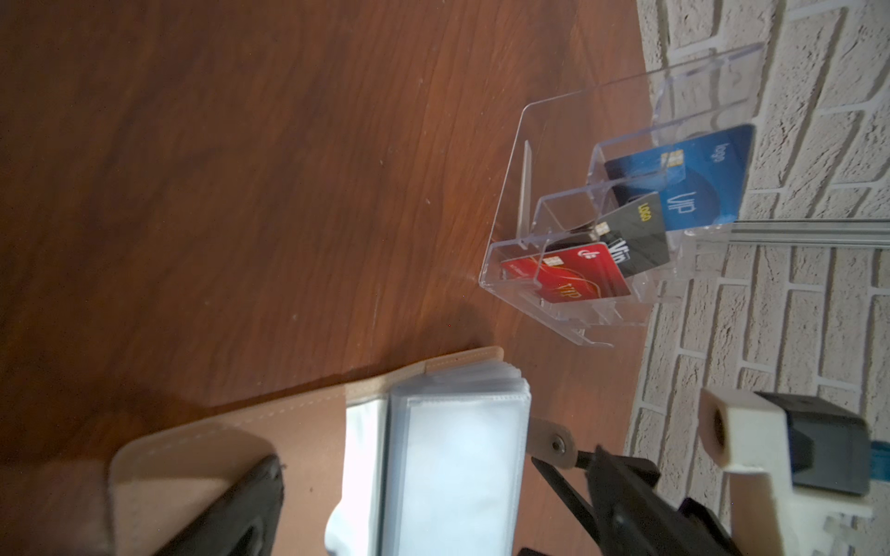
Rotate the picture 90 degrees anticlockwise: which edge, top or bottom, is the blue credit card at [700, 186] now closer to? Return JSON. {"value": "top"}
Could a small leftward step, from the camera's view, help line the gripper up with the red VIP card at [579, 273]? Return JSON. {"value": "no"}
